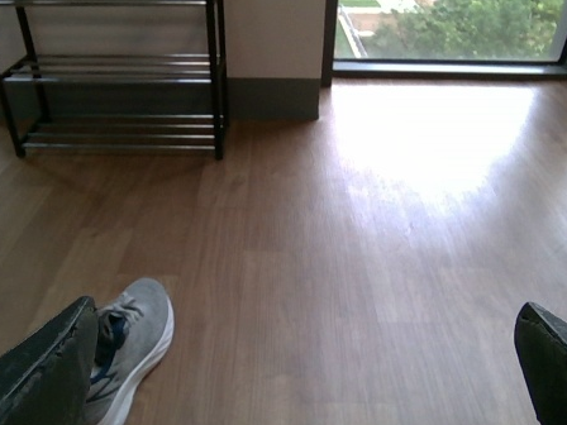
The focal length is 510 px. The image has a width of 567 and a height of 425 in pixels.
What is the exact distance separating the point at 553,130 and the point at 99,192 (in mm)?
1152

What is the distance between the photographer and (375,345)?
2.393 feet

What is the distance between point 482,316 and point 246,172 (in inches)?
22.61

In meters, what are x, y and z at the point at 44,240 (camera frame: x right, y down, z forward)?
(-0.435, 0.052, 0.902)

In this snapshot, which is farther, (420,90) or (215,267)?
(420,90)

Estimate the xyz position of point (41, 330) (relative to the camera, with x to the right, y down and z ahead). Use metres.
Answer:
(-0.040, 0.020, 0.083)

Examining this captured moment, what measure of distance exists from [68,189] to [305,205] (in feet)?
1.642

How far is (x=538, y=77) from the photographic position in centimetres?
167.0

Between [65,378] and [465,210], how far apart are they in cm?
101.8

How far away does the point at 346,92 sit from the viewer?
1.525m

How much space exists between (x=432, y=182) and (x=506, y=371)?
493 mm

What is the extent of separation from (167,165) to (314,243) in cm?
42.5

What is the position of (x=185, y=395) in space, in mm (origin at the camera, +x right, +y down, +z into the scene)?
(-128, 238, 655)

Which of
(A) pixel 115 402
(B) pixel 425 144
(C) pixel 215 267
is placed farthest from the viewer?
(B) pixel 425 144

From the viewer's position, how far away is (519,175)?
1.140 m

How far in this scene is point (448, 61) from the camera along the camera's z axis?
1715 mm

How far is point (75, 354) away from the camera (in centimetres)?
8.6

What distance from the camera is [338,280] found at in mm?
839

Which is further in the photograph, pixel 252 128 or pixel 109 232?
pixel 252 128

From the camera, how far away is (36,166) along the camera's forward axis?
1.119m

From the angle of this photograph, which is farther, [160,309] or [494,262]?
[494,262]

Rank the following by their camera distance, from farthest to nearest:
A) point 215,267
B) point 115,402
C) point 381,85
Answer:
point 381,85, point 215,267, point 115,402

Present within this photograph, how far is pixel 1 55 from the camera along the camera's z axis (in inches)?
47.84
